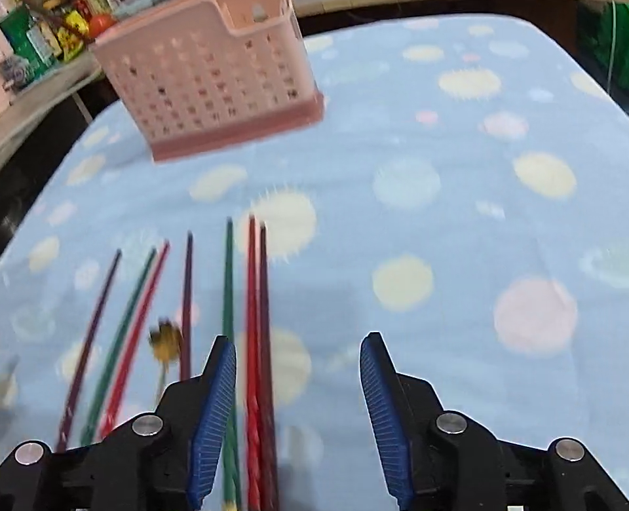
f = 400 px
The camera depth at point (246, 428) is 19.9 centimetres.
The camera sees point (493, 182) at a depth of 25.9 centimetres.
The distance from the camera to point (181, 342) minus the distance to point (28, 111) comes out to -28.0 centimetres.
